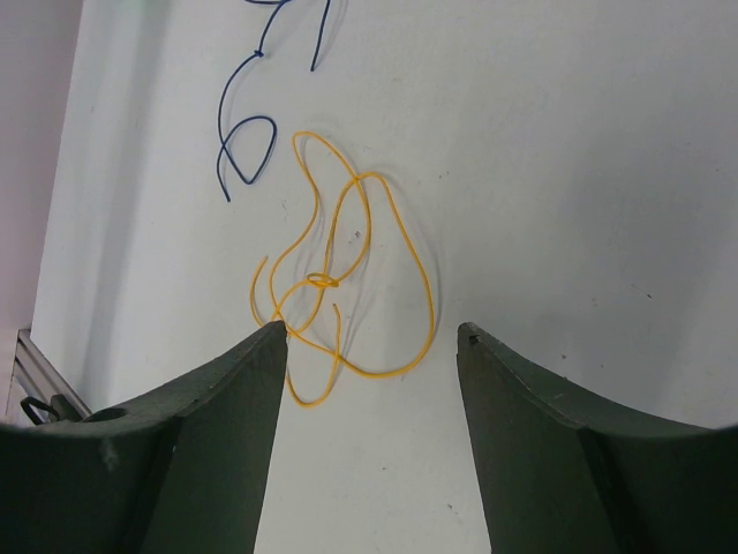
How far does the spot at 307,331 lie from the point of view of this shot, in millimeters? 276 millimeters
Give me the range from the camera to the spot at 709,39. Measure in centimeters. 15.7 centimeters
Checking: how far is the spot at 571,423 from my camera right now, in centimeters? 6.8 centimeters
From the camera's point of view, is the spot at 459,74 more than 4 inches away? yes
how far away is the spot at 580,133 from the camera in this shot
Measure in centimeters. 18.3 centimeters
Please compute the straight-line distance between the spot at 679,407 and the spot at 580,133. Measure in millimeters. 110 millimeters
